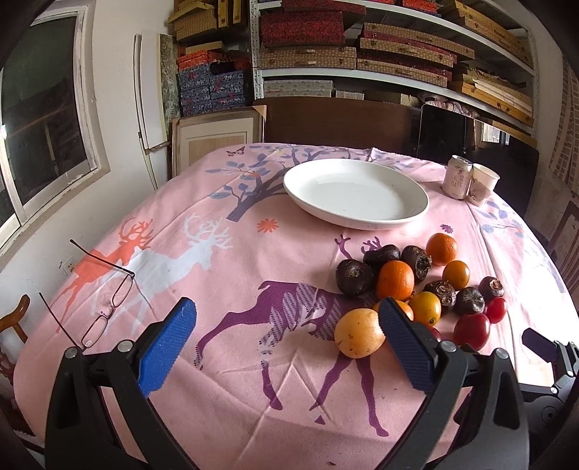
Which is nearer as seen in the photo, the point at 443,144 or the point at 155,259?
the point at 155,259

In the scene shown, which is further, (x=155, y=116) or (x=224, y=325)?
(x=155, y=116)

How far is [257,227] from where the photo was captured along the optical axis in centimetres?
31.9

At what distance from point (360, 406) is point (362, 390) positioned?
14 millimetres

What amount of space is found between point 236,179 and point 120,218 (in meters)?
1.06

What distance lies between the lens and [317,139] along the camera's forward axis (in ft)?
3.75

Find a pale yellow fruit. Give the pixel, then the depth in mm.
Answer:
(359, 333), 151 mm

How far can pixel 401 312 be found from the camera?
89 millimetres

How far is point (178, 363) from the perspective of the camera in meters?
0.16

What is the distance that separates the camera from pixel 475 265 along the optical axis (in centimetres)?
23.6

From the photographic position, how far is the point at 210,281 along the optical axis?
0.789 ft

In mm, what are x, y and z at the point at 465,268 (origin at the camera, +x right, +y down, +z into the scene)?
(206, 35, 194)

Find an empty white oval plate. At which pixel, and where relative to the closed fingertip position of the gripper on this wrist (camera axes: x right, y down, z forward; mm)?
(356, 193), offset (132, -117, 269)

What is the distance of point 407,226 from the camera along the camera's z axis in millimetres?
314

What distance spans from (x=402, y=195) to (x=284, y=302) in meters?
0.31

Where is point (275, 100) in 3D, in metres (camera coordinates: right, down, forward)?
(-0.067, -0.778, 1.092)

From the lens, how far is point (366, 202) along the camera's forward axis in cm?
37.4

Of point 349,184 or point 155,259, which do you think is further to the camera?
point 349,184

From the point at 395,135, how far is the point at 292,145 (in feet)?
2.39
